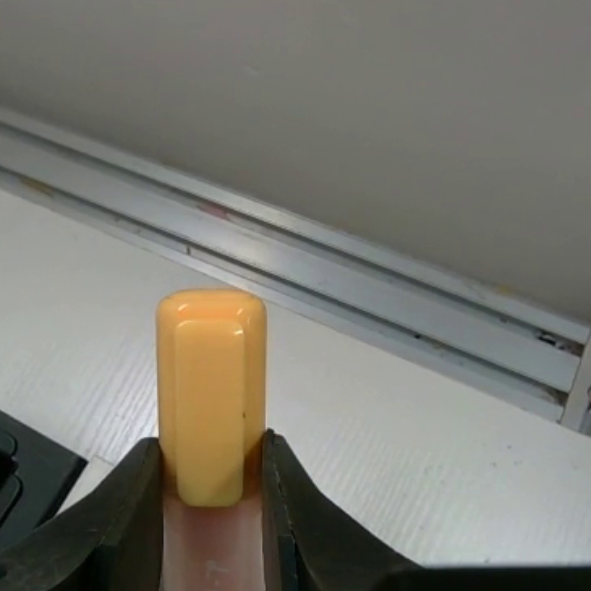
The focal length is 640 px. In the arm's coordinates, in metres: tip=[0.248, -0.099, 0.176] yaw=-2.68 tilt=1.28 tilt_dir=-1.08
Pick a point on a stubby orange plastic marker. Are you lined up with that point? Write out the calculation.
Stubby orange plastic marker: at (211, 331)
Spot straight below the gripper: (215, 451)
Offset right in the image ≈ 0.002 m
Offset up in the image ≈ 0.018 m
Image right, in the arm's axes = (cos(yaw), sin(yaw)) = (cos(-2.68), sin(-2.68)) = (-0.895, -0.445)
Image up, in the arm's axes = (-sin(yaw), cos(yaw)) = (0.445, -0.895)
Move = offset right · image right + offset up · image up = 0.002 · (-0.895, -0.445) + 0.018 · (0.445, -0.895) = (0.006, -0.017) m
Goal = tip + move = (0.248, -0.099) + (0.006, -0.017) = (0.254, -0.116) m
Distance to move = √(0.006² + (-0.017)²) = 0.018 m
Lined up (within 0.02 m)? 0.018 < 0.02, so yes
